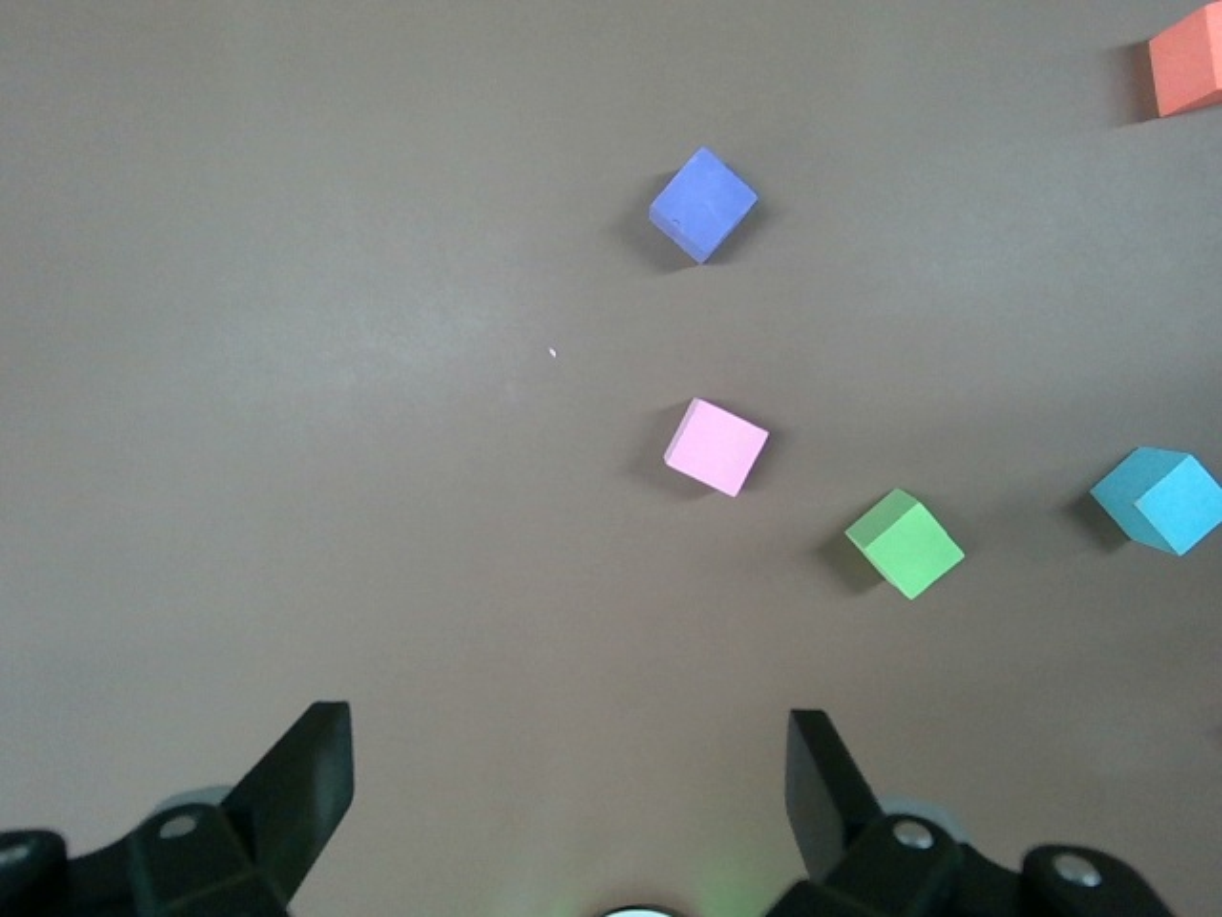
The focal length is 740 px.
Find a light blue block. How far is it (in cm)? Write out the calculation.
Pixel: (707, 199)
Endpoints: (673, 238), (731, 172)
Span in the image = √((731 - 673)² + (238 - 172)²) = 88 px
Real span ≈ 6.6 cm
Distance = focal length · real span / span in the image = 740 · 6.6 / 88 = 55.5 cm
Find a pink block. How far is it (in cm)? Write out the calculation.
Pixel: (715, 447)
Endpoints: (677, 428), (751, 465)
Span in the image = √((751 - 677)² + (465 - 428)²) = 83 px
Real span ≈ 6.6 cm
Distance = focal length · real span / span in the image = 740 · 6.6 / 83 = 58.8 cm
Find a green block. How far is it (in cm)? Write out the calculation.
Pixel: (902, 539)
Endpoints: (873, 507), (937, 578)
Span in the image = √((937 - 873)² + (578 - 507)²) = 96 px
Real span ≈ 7.9 cm
Distance = focal length · real span / span in the image = 740 · 7.9 / 96 = 60.9 cm
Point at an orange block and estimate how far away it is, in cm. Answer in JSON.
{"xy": [1186, 56], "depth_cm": 58.1}
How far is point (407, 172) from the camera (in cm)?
63.2
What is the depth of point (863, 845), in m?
0.108
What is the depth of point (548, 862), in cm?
71.4
